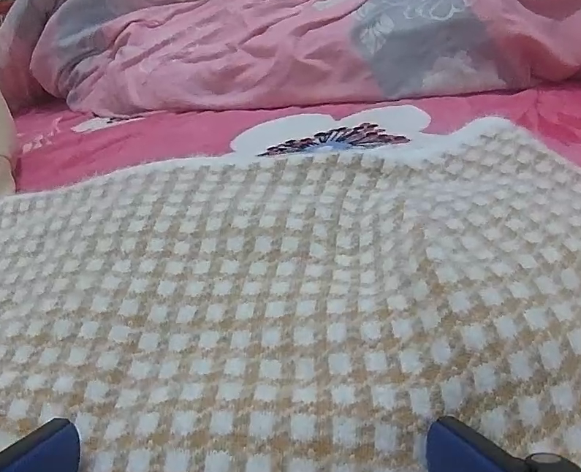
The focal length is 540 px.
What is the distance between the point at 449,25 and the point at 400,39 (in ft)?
0.19

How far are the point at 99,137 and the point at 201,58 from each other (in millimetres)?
177

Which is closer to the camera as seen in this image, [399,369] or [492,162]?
[399,369]

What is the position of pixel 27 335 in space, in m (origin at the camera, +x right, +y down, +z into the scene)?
(-0.097, 0.035, 0.183)

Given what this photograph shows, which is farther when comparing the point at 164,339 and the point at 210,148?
the point at 210,148

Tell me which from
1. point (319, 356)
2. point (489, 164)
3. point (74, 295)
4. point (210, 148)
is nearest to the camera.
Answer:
point (319, 356)

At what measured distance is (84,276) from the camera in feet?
0.69

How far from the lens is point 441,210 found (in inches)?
8.98

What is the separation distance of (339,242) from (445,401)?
0.09 m

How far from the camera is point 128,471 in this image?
0.447 feet

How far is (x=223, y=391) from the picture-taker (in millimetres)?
159

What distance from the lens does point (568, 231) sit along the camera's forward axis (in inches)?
7.49

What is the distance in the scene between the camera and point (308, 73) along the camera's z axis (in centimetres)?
61.6

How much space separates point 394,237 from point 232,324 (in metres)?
0.07

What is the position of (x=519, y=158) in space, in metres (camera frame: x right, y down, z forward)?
(0.116, -0.041, 0.260)

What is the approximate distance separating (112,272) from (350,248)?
0.10 meters

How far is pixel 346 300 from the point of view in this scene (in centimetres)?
19.0

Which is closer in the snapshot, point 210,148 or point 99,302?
point 99,302

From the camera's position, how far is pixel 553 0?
53.8 centimetres

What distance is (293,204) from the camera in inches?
9.82

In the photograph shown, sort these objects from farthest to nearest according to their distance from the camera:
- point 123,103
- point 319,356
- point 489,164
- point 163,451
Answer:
1. point 123,103
2. point 489,164
3. point 319,356
4. point 163,451

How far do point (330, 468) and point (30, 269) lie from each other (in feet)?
0.54

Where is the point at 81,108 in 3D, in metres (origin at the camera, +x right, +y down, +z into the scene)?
(-0.374, -0.240, 0.926)
